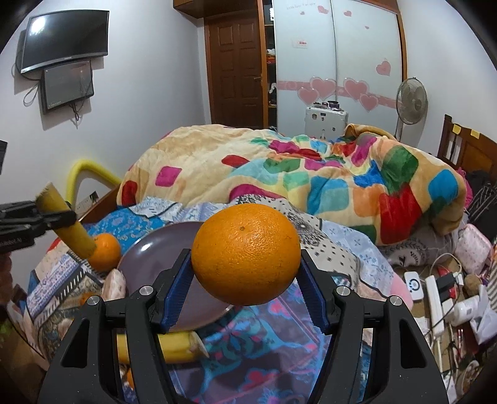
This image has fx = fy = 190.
Operator: Which of these is closer to the viewer: the plate or the orange near 245,250?
Robot: the orange
Operator: Give me the width of the orange near 245,250, please. (Unit: cm)
Robot: 5.7 cm
